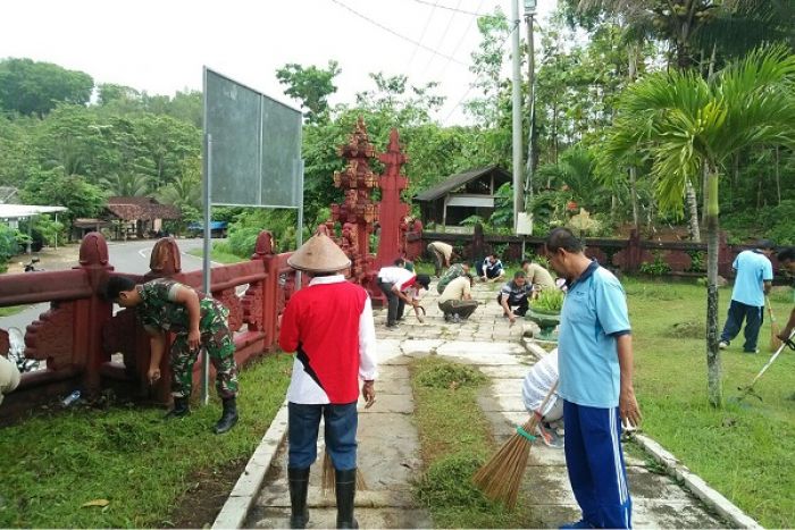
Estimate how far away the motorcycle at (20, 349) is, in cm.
540.2
